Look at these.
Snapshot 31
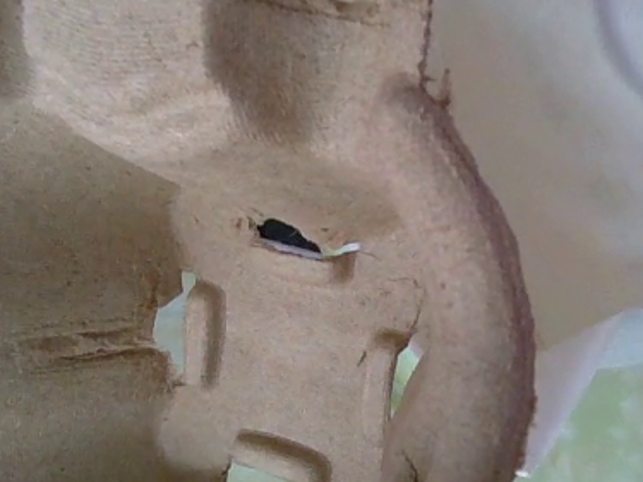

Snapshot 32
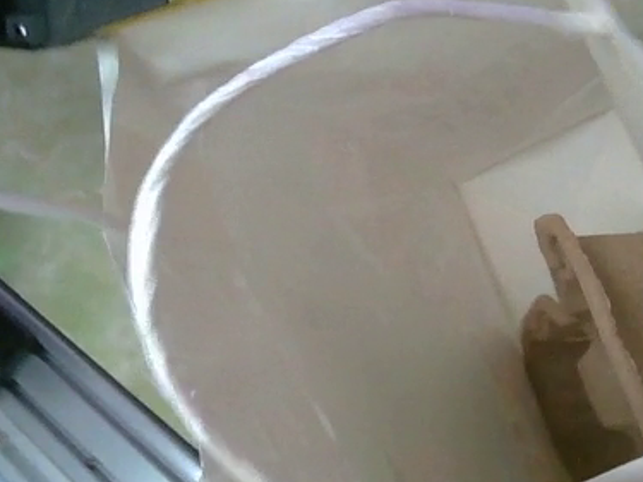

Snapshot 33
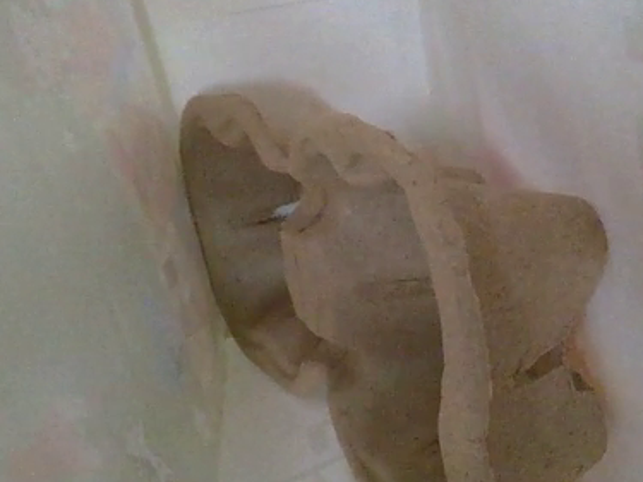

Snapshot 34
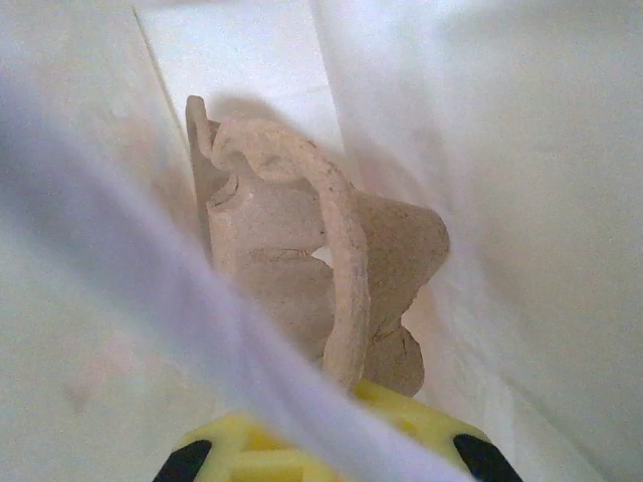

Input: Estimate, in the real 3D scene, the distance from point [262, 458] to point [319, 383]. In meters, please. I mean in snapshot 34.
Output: 0.027 meters
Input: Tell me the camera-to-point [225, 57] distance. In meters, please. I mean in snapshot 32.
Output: 0.200 meters
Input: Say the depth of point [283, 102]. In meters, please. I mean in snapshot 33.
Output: 0.319 meters
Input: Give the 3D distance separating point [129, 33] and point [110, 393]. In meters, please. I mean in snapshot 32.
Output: 0.341 meters
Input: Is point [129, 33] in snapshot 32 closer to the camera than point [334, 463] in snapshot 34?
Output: no
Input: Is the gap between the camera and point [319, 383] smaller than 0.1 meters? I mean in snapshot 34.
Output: yes
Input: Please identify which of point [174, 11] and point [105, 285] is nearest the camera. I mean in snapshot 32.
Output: point [174, 11]
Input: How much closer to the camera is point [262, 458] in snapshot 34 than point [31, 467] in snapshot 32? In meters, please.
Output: 0.406 meters
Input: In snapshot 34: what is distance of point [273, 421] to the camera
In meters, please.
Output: 0.073 meters
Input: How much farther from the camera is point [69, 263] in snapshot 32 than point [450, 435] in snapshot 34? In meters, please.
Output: 0.471 meters
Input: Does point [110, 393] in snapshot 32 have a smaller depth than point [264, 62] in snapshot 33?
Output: no
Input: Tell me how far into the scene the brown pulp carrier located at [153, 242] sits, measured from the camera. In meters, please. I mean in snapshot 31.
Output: 0.124 meters
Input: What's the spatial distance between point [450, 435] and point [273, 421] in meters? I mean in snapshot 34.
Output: 0.031 meters
